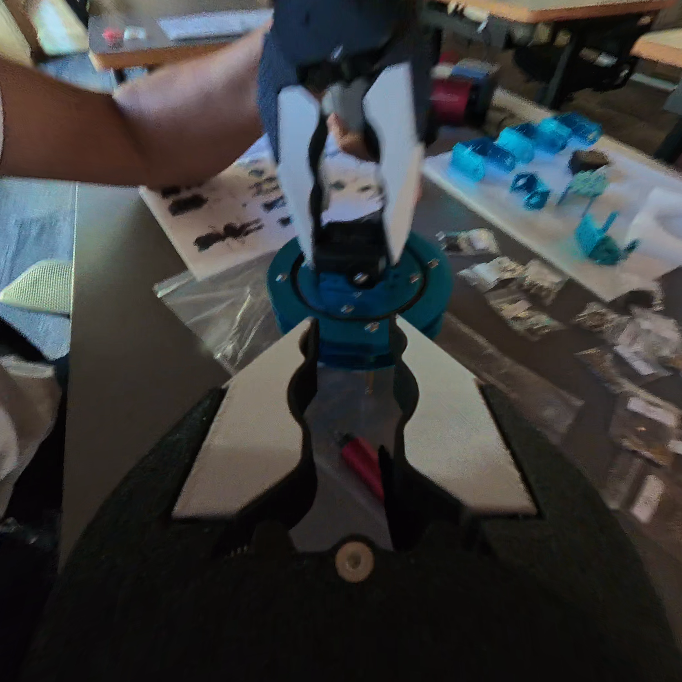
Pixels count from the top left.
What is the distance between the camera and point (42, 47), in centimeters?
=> About 367.2 cm.
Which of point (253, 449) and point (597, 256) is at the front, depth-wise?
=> Point (253, 449) sits closer.
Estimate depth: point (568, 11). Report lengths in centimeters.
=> Point (568, 11) sits about 117.2 cm away.
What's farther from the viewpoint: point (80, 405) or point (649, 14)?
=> Point (649, 14) sits farther back.
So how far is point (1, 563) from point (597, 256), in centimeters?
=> The distance is about 58.0 cm.
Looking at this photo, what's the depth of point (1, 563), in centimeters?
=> 25.7 cm, roughly.
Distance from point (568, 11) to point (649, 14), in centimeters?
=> I'd say 56.5 cm.
